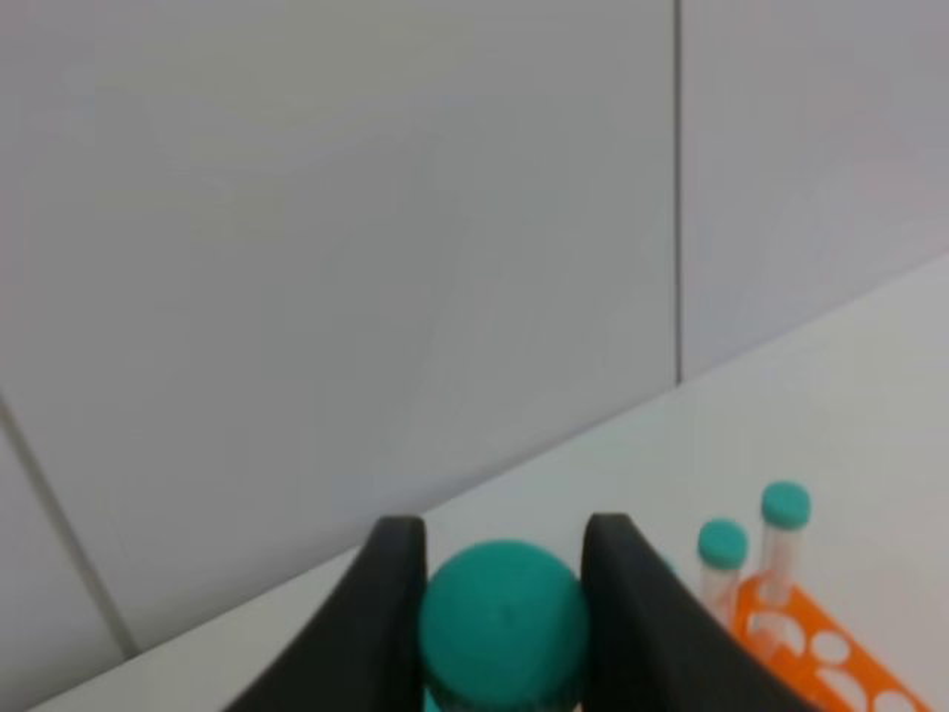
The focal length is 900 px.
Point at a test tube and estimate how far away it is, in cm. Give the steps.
Position in the image: (503, 631)
Edge pixels: (418, 625), (587, 625)
Apparent span = 587 - 418 = 169 px
True span ≈ 1.9 cm
Distance = focal length · true span / apparent span = 900 · 1.9 / 169 = 10.1 cm
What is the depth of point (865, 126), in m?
0.621
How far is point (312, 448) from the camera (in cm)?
51.7
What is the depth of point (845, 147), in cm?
62.2
